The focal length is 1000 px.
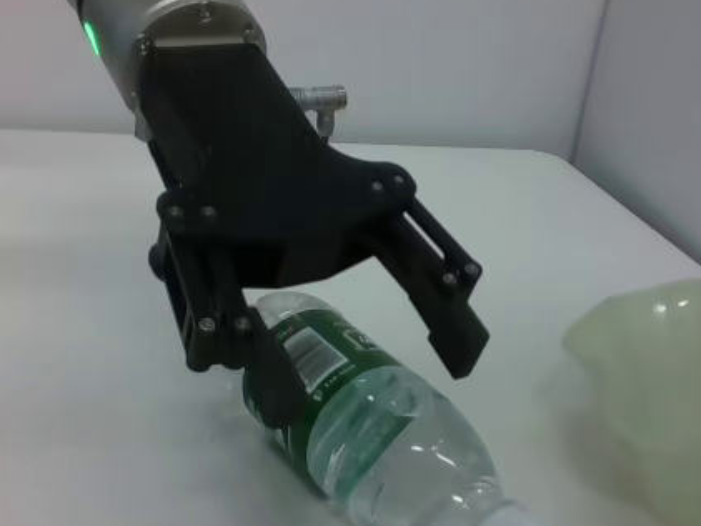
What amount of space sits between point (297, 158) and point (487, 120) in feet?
1.95

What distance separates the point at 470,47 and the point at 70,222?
391 millimetres

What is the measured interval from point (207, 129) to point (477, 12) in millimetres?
572

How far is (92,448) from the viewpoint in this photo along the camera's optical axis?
1.410 feet

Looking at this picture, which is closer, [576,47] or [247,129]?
[247,129]

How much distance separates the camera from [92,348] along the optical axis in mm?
504

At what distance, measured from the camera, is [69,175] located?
0.72 meters

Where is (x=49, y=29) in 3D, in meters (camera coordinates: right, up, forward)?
(-0.228, 0.177, 0.789)

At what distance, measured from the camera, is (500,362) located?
539mm

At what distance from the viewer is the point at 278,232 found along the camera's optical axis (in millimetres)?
315

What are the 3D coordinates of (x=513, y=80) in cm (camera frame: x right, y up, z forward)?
(14.3, 16.0, 89.0)

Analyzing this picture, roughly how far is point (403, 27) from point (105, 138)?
0.853ft

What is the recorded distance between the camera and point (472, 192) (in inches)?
30.98

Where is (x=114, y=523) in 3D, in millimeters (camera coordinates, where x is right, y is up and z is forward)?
(-90, -100, 387)

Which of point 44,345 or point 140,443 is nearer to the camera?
point 140,443

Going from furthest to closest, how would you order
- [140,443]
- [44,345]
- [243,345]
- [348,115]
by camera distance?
[348,115] > [44,345] > [140,443] > [243,345]

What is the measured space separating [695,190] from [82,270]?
426mm

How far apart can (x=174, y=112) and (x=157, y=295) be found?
0.24 m

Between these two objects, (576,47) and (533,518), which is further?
(576,47)

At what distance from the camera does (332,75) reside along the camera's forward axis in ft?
2.80

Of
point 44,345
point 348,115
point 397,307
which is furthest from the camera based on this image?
point 348,115

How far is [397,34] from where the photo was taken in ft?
2.79

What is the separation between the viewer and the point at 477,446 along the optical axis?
15.03 inches
